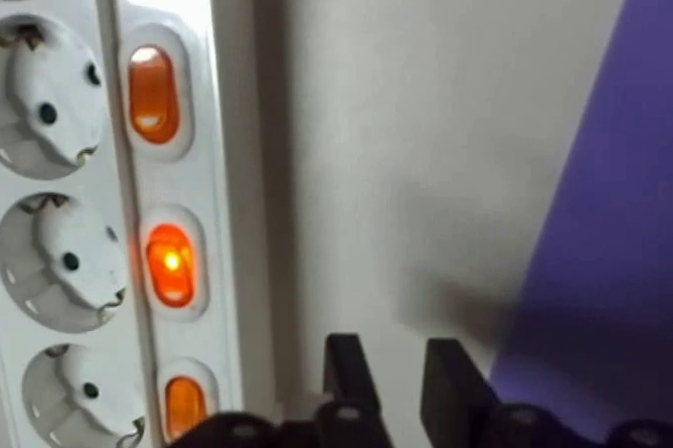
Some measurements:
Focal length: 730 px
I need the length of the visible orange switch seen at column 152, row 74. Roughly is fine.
That's around 22 millimeters.
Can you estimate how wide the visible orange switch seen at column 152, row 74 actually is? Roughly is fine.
roughly 12 millimeters
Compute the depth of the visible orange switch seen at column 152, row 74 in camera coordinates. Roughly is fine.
Maybe 166 millimeters.
